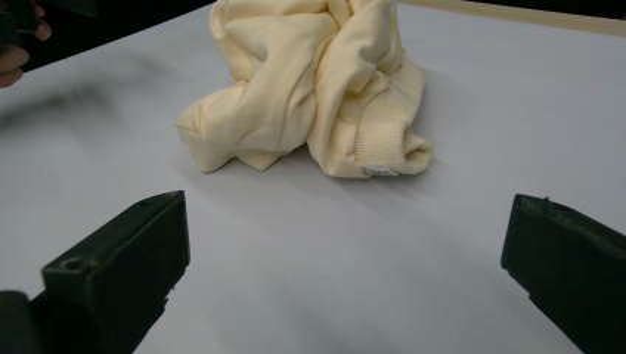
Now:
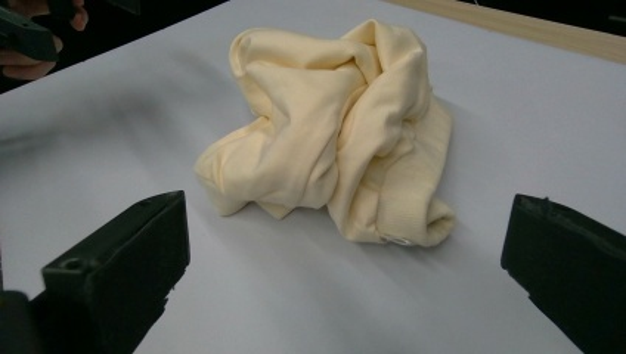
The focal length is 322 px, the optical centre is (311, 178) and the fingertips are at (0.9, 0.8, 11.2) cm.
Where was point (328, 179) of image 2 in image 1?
[306, 107]
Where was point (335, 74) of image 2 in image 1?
[310, 16]
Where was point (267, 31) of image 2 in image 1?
out of view
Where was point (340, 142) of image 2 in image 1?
[317, 77]
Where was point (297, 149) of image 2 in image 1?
[275, 78]
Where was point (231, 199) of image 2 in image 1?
[212, 147]
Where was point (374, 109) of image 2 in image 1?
[347, 43]
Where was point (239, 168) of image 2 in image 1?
[220, 109]
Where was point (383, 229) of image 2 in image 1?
[362, 159]
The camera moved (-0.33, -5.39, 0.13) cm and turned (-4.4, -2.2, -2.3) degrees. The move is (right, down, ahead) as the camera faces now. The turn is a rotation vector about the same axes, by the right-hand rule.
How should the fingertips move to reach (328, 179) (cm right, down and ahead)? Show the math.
Same point in image 1: (306, 107)
Lens distortion: small
Without the rotation = (306, 107) rotated by (4.4, 2.2, 2.3) degrees = (322, 81)
Disparity in y = 81 − 179 = -98 px
Pixels from centre = 81 − 178 = -97 px
Depth = (focal length × move down − pixels from centre × move ahead) / disparity = (322 × (-5.39) − (-97) × 0.13) / (-98) = (-1735.58 − (-12.61)) / (-98) = -1722.97 / (-98) = 17.6 cm
Right of the camera = (x − centre x) × depth / focal length = (328 − 311) × 17.6 / 322 = 0.9 cm
Down from the camera = (y − centre y) × depth / focal length = (179 − 178) × 17.6 / 322 = 0.1 cm
Offset = (right, down, depth) − fingertips = (0.9, 0.1, 17.6) − (0.9, 0.8, 11.2) = (0.0, -0.7, 6.4) cm
If I closed now, would that point be between the fingertips? no
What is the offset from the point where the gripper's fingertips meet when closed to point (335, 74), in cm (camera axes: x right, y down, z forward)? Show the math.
Same point in image 1: (310, 16)
Lens distortion: small
Without the rotation = (310, 16) rotated by (4.4, 2.2, 2.3) degrees = (330, -16)
Disparity in y = -16 − 74 = -90 px
Pixels from centre = -16 − 178 = -194 px
Depth = (focal length × move down − pixels from centre × move ahead) / disparity = (322 × (-5.39) − (-194) × 0.13) / (-90) = (-1735.58 − (-25.22)) / (-90) = -1710.36 / (-90) = 19.0 cm
Right of the camera = (x − centre x) × depth / focal length = (335 − 311) × 19.0 / 322 = 1.4 cm
Down from the camera = (y − centre y) × depth / focal length = (74 − 178) × 19.0 / 322 = -6.1 cm
Offset = (right, down, depth) − fingertips = (1.4, -6.1, 19.0) − (0.9, 0.8, 11.2) = (0.5, -6.9, 7.8) cm
If I closed now, would that point be between the fingertips? no
